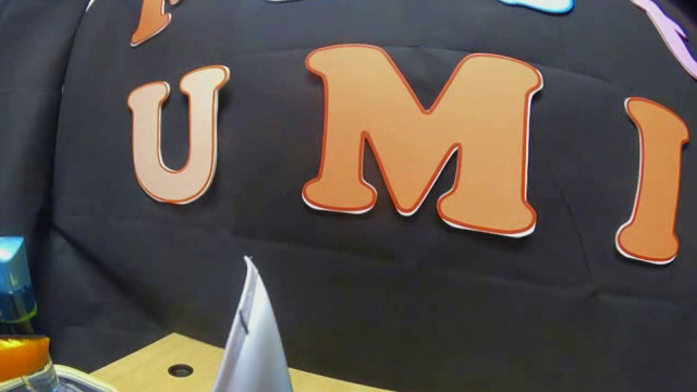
Query: How much distance lies between point (181,265) and point (475,203), point to point? In centimetres, please. Use a full sentence.
Result: From point (181,265) to point (475,203) it is 56.7 cm.
Query: In this picture, how far from the camera is point (181,265)? In centimetres, please. Use a full sentence.
Result: The z-distance from the camera to point (181,265) is 64.3 cm.
Query: Estimate how far from the lens point (193,22) is. In centimetres, please. Use a full sentence.
Result: Along the camera's viewing axis, point (193,22) is 63.2 cm out.
Query: Please report the distance between the lens and point (475,203). In centimetres, please. Use a full sentence.
Result: The camera is separated from point (475,203) by 48.2 cm.
